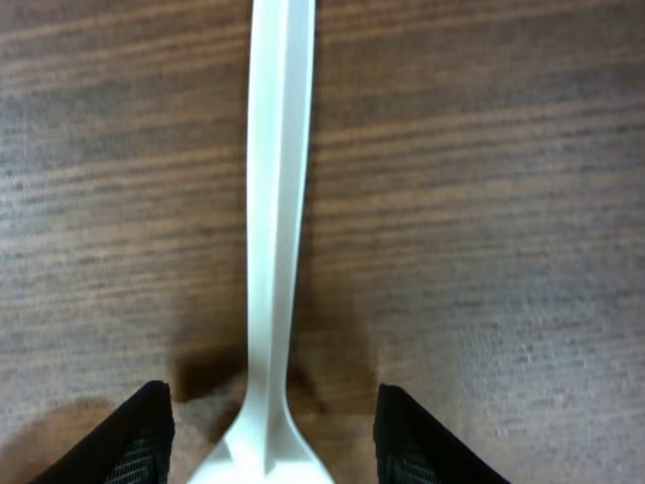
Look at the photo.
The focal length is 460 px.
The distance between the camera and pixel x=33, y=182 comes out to 0.086 m.
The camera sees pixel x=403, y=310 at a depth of 0.101 m.
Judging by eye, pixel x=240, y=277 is 0.096 m from the camera.
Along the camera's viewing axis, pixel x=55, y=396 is 0.098 m out.
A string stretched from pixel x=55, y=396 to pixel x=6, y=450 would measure 0.020 m.
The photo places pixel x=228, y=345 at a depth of 0.099 m.
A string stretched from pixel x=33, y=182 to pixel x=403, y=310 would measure 0.081 m.
